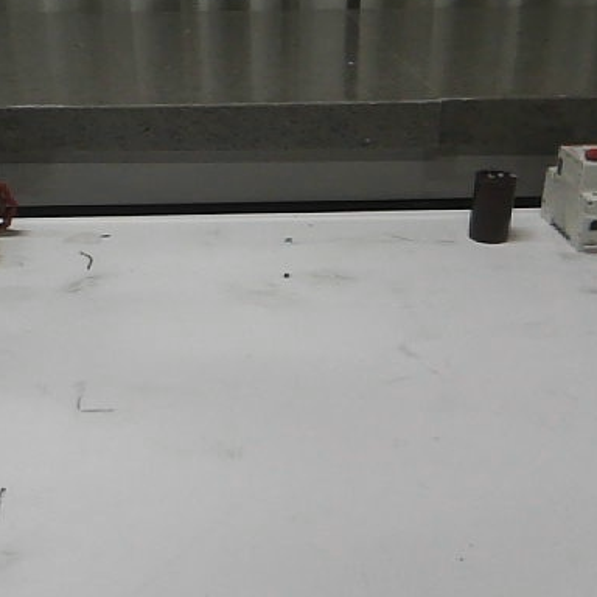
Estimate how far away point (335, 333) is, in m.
0.475
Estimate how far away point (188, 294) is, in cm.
53.0
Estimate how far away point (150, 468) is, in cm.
36.1
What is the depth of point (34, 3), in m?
1.272
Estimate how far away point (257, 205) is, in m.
0.670
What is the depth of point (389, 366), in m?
0.438
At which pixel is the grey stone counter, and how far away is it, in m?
(251, 106), 0.623 m
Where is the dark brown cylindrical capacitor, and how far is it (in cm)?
(492, 193), 57.3 cm
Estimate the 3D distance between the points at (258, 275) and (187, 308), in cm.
7.1
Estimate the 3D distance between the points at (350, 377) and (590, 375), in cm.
13.4
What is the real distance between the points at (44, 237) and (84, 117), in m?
0.102
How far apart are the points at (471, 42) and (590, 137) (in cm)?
74.3
